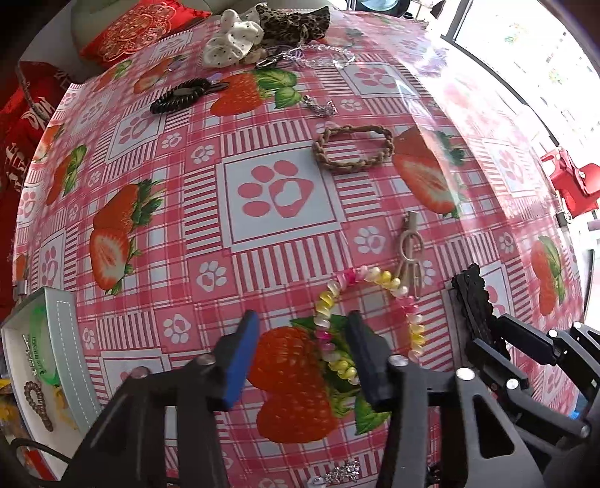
Find the difference in distance from the camera, point (442, 156) versus point (243, 446). (in cm)
How much farther point (442, 156) is than point (243, 446) from the camera: 5.0cm.
Can you measure point (247, 321) to point (128, 149) in cm?
Point (128, 149) lies at a distance from point (247, 321) of about 19.9cm.
How far into the scene is point (247, 321), counting from the camera in cm?
The distance from the camera to point (247, 321) is 10.2cm.
Given point (128, 149) and point (448, 344), return the one closer to the camera.
Depth-wise, of point (128, 149) and point (448, 344), the nearer is point (448, 344).
